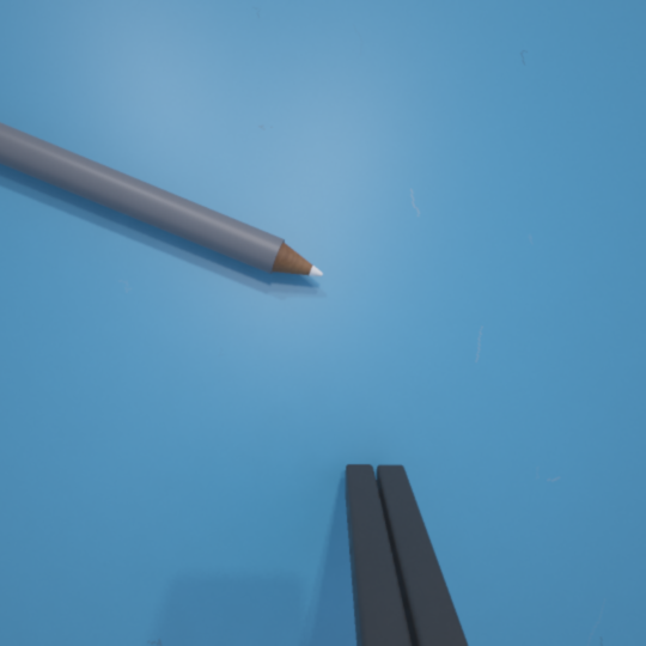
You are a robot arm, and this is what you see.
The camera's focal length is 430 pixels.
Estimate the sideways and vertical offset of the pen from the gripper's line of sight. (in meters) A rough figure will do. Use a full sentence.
Depth aside, aligning with the pen needs a move of 0.07 m left and 0.08 m up.
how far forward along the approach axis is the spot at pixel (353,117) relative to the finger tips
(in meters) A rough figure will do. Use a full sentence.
For the fingertips to be even with the spot at pixel (353,117), the arm must advance 0.04 m.
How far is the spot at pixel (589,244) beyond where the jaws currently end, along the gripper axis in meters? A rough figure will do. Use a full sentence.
The along-axis distance from the fingertips to the spot at pixel (589,244) works out to 0.04 m.
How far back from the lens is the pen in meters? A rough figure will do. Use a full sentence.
The pen is at a depth of 0.11 m.
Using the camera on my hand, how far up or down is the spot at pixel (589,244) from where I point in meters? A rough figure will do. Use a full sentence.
From the hand camera's perspective, the spot at pixel (589,244) is offset from the gripper centerline by 0.06 m up.
